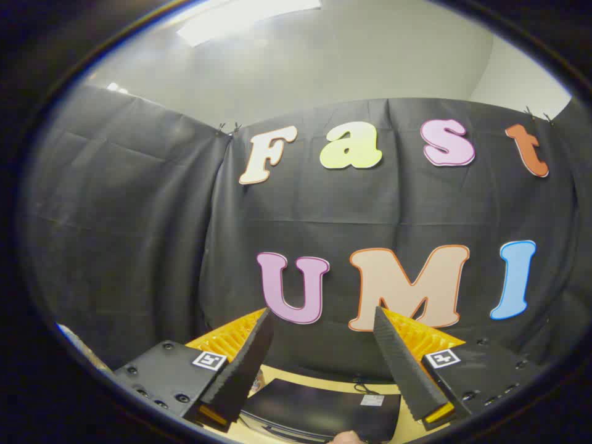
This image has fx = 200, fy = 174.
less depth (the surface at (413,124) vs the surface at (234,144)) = surface at (413,124)
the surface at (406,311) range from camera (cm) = 46
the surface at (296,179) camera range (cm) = 75
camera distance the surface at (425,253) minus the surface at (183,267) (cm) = -29
